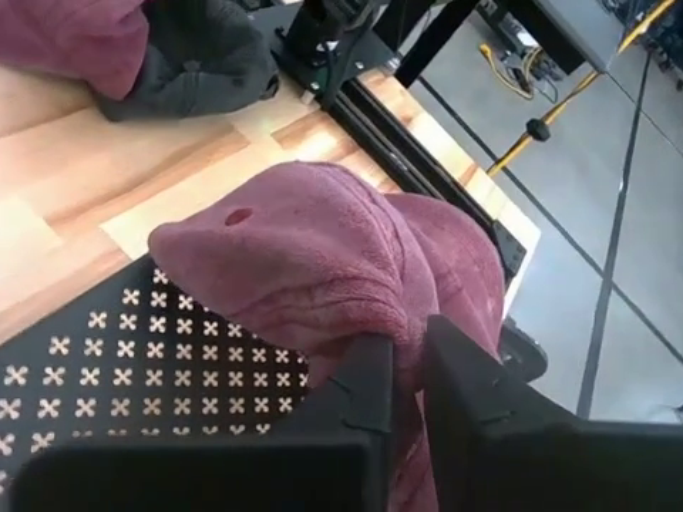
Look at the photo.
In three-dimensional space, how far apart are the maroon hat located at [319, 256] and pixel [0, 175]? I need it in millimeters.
327 millimeters
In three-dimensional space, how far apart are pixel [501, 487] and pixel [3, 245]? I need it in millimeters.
351 millimeters
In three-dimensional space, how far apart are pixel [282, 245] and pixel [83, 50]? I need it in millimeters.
302 millimeters
